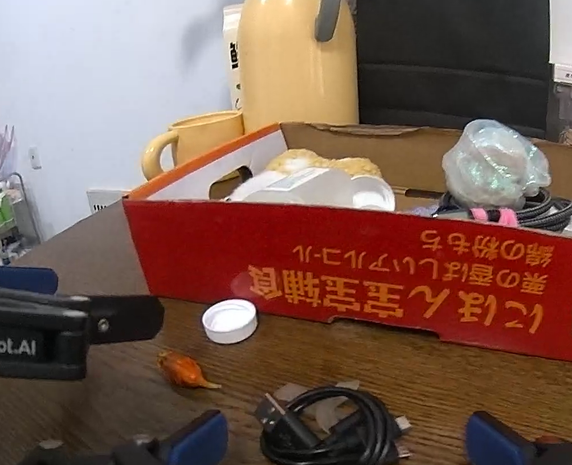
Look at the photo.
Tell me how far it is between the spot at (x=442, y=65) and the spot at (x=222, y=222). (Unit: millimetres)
~401 mm
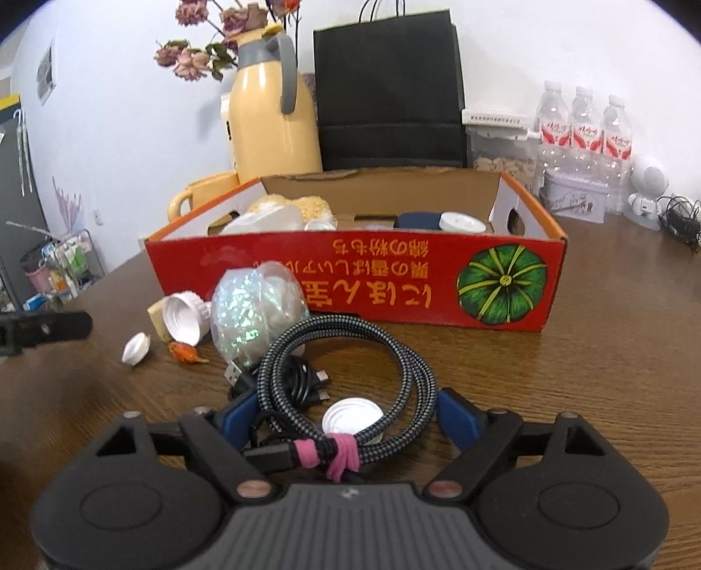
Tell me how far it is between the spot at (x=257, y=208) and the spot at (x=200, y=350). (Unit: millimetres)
~176 mm
